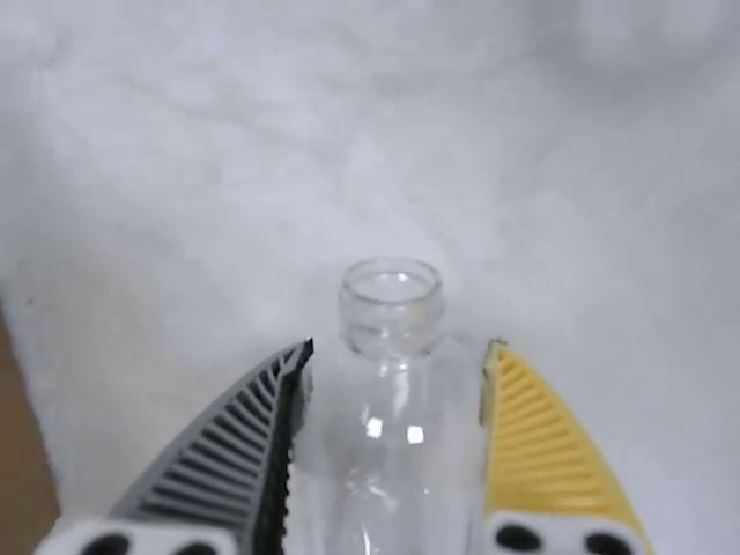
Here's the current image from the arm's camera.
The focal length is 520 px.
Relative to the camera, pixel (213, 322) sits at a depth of 5 inches.
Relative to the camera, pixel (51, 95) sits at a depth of 5 inches.
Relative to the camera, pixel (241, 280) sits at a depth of 5 inches.
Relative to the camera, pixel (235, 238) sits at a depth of 5 inches.
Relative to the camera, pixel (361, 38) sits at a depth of 4 inches.
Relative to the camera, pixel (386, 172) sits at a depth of 5 inches.
